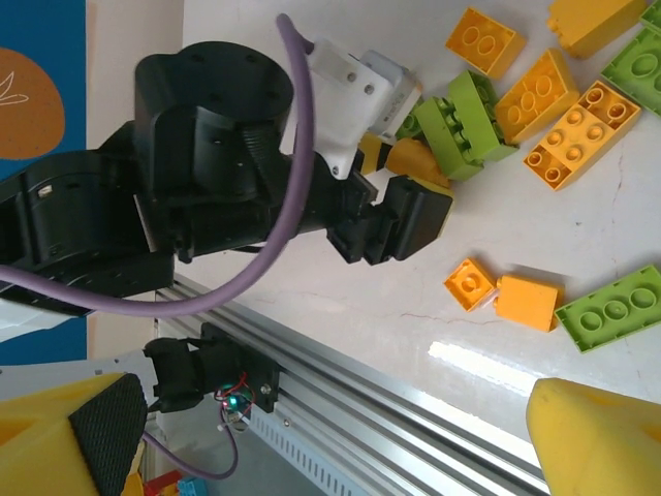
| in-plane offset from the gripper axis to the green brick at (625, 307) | right 18 cm; down 7 cm |
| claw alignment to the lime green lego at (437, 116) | right 8 cm; up 2 cm |
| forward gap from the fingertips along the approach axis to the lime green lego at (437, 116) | 25 cm |
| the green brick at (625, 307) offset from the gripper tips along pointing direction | 14 cm |
